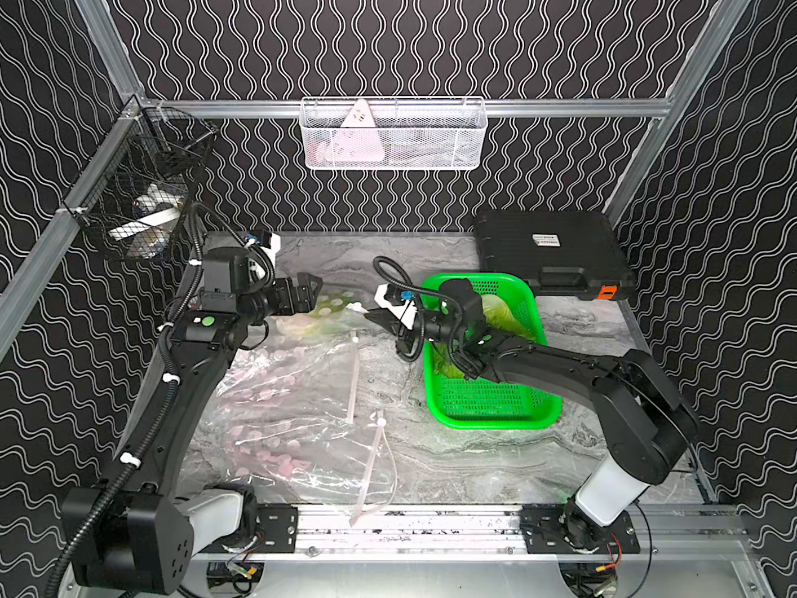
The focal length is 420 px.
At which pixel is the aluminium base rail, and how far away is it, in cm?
(496, 527), 76.9 cm
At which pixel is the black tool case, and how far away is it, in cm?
(578, 255), 109.0 cm
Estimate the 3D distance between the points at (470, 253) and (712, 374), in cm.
59.9
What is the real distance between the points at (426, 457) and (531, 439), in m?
0.220
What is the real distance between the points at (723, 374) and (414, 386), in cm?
59.9
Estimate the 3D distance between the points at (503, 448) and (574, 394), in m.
0.384
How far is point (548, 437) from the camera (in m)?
0.867
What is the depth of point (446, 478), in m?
0.818
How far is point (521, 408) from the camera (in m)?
0.903
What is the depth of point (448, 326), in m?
0.694
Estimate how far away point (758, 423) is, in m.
0.722
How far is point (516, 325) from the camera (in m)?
0.910
